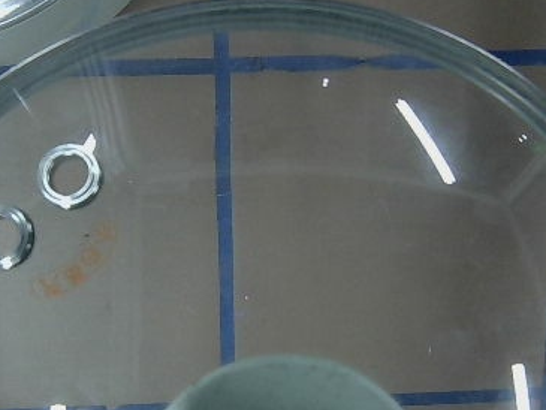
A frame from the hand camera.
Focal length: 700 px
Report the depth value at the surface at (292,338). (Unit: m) 0.488 m
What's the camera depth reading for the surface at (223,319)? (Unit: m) 0.481 m
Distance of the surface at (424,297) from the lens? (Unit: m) 0.492 m
